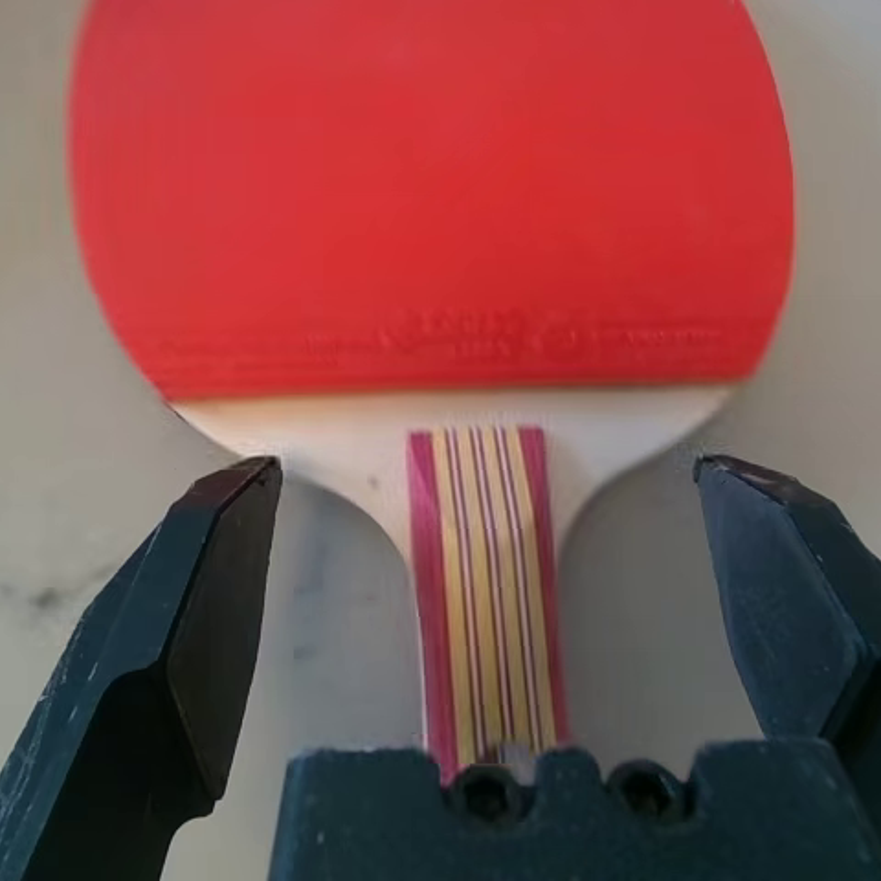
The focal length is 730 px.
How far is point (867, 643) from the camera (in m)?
0.074
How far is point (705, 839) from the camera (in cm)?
5.5
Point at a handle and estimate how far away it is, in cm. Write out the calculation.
Pixel: (489, 551)
Edge pixels: (418, 604), (555, 594)
Apparent size = √((555 - 418)² + (604 - 594)²) = 137 px
Physical size ≈ 2.2 cm
Depth = focal length · physical size / apparent size = 730 · 2.2 / 137 = 11.7 cm
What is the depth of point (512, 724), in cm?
11.1
